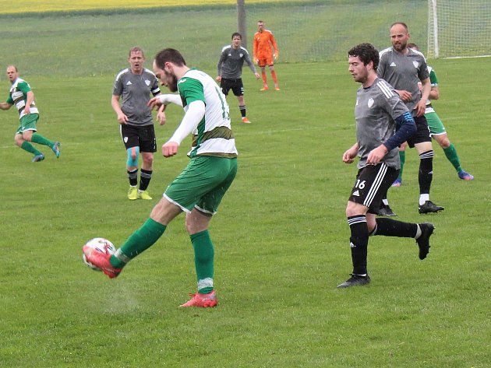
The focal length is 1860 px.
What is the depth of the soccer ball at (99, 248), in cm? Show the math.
Opposite edges: (108, 239), (87, 265)
Real size ≈ 28.5 cm
Apparent size = sqrt((108 - 87)^2 + (265 - 239)^2) = 33 px
Distance from the camera = focal length * real size / apparent size = 1860 * 28.5 / 33 = 1606.4 cm
